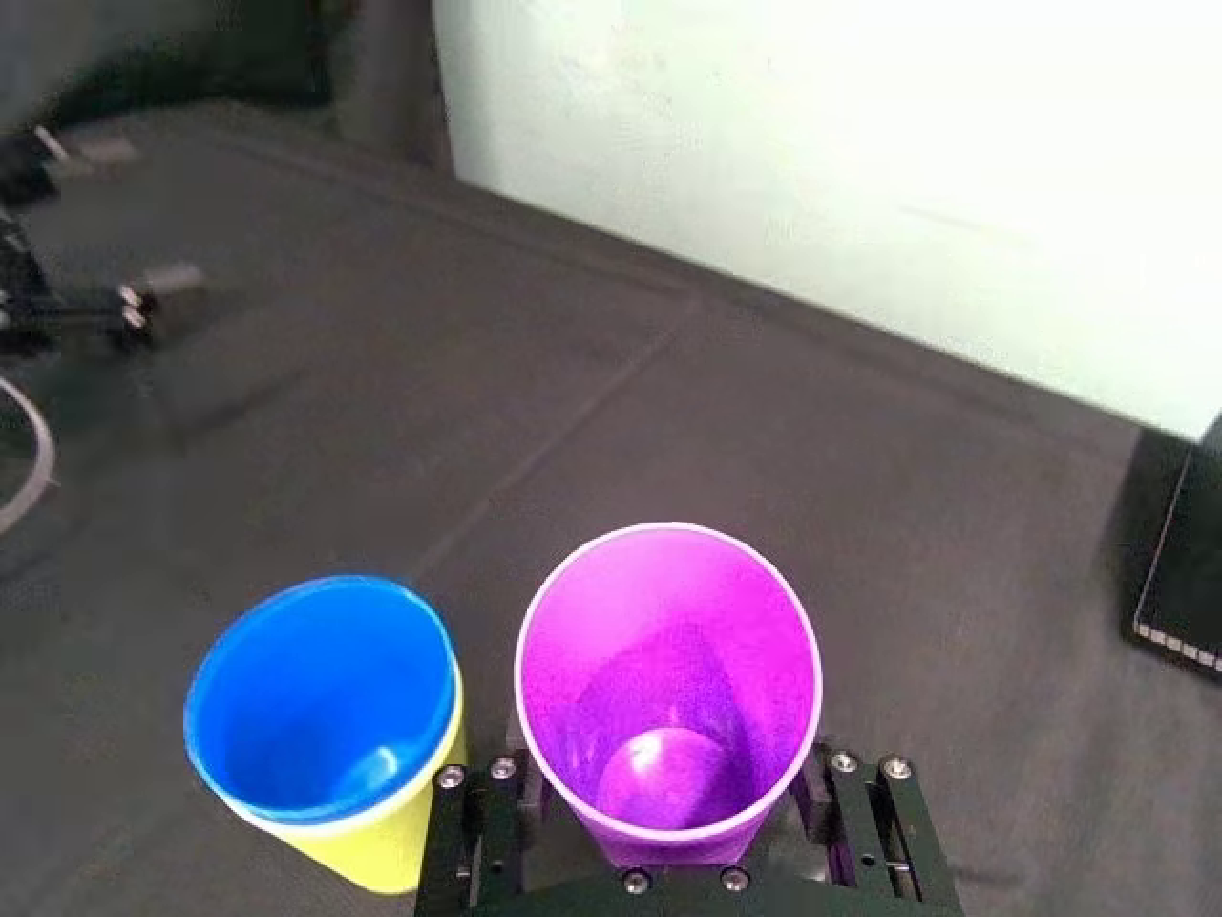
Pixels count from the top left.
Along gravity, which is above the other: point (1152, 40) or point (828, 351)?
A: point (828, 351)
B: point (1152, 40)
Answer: B
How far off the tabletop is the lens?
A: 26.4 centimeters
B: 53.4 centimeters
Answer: A
